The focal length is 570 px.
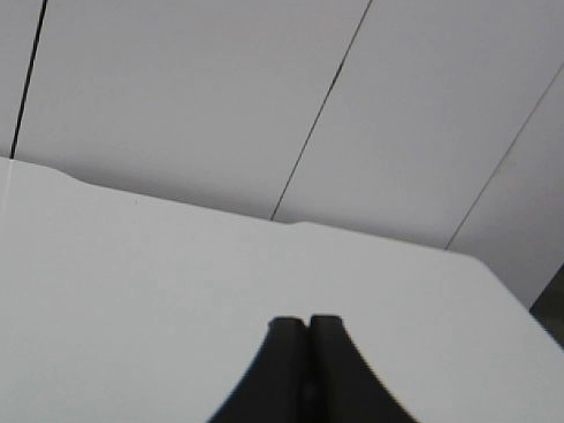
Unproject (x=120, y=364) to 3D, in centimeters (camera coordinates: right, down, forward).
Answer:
(-15.7, 14.9, 56.2)

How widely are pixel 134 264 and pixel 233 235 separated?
18.9 centimetres

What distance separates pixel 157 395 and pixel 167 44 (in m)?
0.474

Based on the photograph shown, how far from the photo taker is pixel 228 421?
0.259ft

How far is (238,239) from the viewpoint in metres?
0.850

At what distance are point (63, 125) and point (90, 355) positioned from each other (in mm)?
390

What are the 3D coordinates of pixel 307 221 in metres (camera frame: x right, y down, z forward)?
(0.047, 0.018, 1.026)

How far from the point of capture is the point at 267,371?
0.303ft

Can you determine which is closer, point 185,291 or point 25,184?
point 185,291

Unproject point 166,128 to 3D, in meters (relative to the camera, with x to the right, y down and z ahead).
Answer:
(-0.173, -0.125, 0.858)

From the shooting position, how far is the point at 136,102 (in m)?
0.826

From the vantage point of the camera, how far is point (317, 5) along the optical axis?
809 mm

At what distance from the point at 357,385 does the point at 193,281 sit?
64.9 cm

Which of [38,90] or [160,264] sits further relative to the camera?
[38,90]

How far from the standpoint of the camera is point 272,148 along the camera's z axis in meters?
0.923

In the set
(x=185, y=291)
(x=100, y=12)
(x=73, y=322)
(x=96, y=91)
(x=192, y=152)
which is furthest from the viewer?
(x=192, y=152)

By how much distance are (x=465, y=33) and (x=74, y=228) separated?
25.75 inches

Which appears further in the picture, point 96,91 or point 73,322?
point 96,91

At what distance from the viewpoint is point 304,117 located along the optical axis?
0.906 m

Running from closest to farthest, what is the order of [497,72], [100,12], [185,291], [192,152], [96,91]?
[185,291] → [100,12] → [96,91] → [192,152] → [497,72]

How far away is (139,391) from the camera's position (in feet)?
1.781

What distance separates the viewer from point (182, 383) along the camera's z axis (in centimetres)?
57.0

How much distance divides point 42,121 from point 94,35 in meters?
0.146
